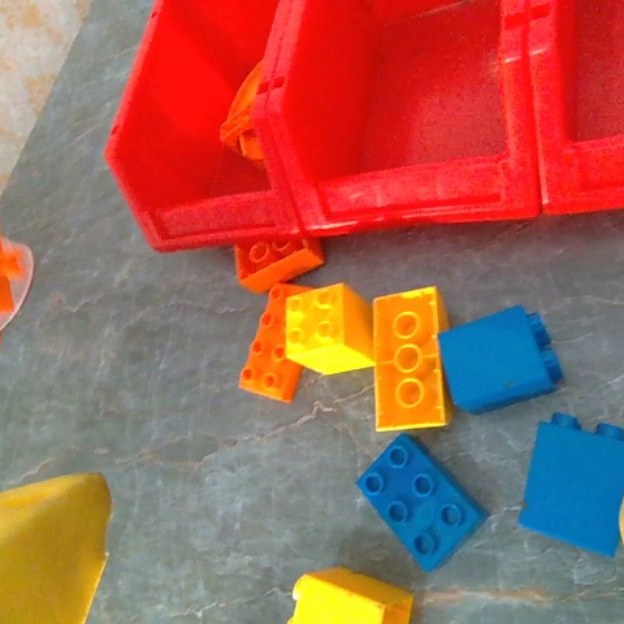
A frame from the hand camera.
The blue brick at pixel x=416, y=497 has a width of 3.3 cm.
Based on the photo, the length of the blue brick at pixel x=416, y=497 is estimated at 4.8 cm.
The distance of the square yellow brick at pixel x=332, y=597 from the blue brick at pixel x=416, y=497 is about 5.1 cm.
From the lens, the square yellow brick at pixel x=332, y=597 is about 20.2 cm away.
